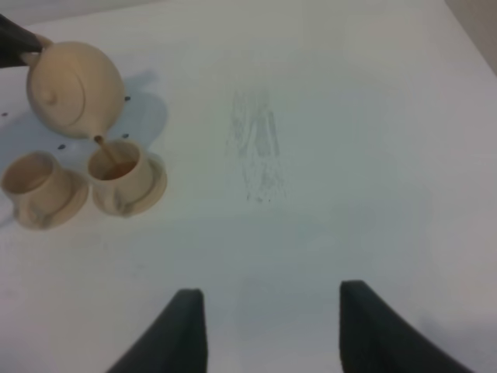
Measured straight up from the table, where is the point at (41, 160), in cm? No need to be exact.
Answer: 4cm
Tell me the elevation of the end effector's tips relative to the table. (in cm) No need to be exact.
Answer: 24cm
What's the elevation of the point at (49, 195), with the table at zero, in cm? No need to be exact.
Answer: 3cm
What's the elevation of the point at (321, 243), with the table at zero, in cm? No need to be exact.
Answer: 0cm
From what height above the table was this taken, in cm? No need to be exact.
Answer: 35cm
